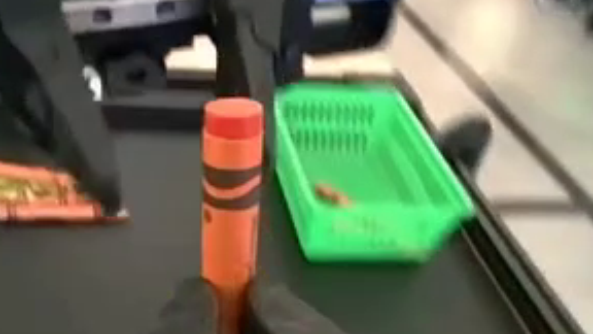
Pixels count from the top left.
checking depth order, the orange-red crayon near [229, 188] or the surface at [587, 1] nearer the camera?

Looks like the orange-red crayon near [229, 188].

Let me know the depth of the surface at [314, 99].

Roughly 1.8 feet from the viewpoint.

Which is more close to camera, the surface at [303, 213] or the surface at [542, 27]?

The surface at [303, 213].

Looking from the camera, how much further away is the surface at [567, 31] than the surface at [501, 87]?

Roughly 2.1 feet.

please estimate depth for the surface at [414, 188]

About 1.7 feet from the camera.

